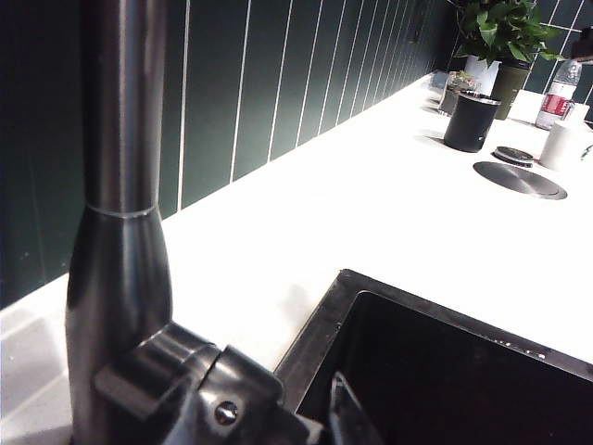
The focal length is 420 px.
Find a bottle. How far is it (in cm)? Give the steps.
Pixel: (561, 93)
Edge pixels: (549, 90), (570, 99)
Span in the image = sqrt((570 - 549)**2 + (99 - 90)**2) = 23 px
Actual span ~ 6.6 cm
Distance from the camera = focal length * actual span / span in the image = 420 * 6.6 / 23 = 120.5 cm
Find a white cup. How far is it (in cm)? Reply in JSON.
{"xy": [567, 143], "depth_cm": 88.5}
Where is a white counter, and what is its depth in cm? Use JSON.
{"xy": [371, 213], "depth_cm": 53.2}
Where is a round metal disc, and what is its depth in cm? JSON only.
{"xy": [519, 179], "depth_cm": 77.3}
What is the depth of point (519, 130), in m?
1.193
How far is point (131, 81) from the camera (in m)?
0.124
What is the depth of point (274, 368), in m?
0.285
